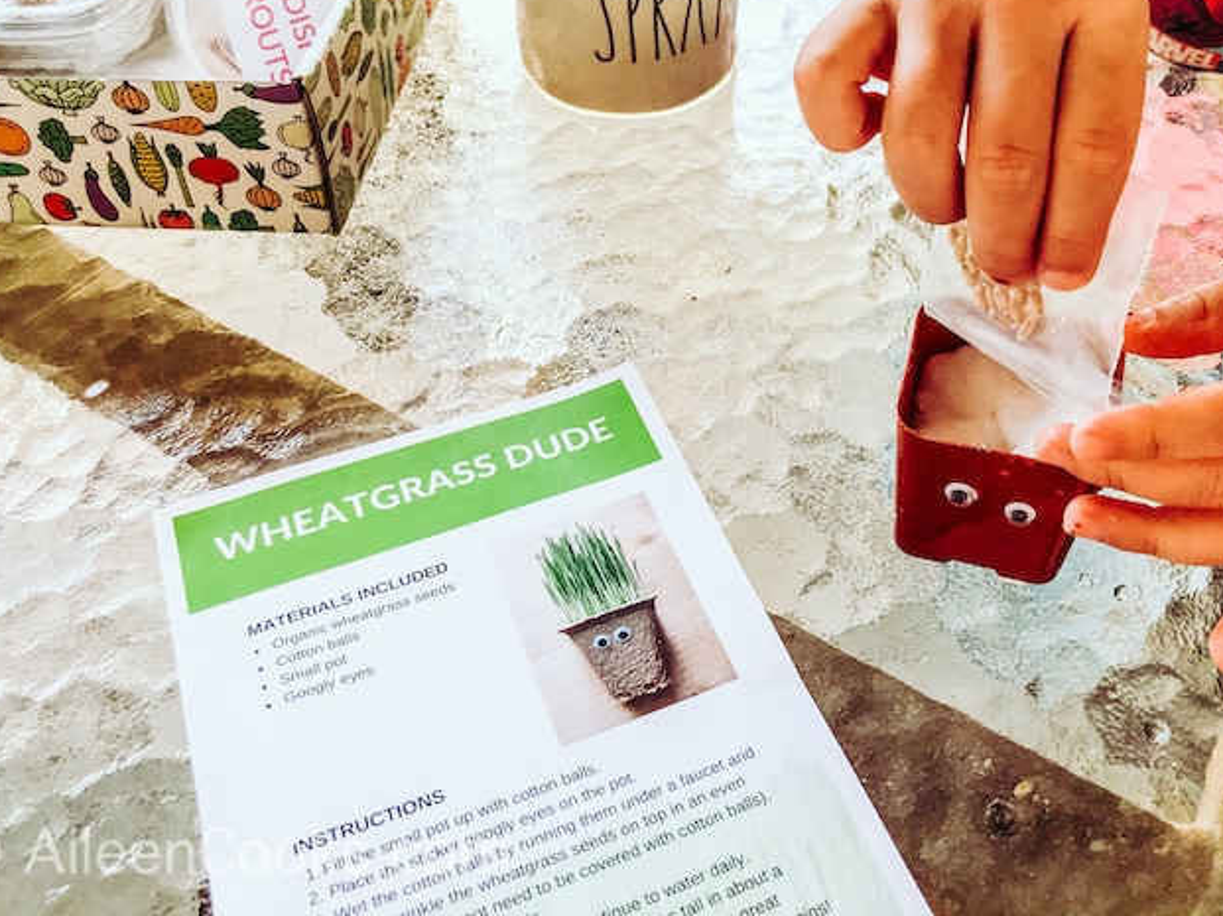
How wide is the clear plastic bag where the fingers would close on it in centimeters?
6.0 cm

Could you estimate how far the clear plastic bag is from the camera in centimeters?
43.3 cm

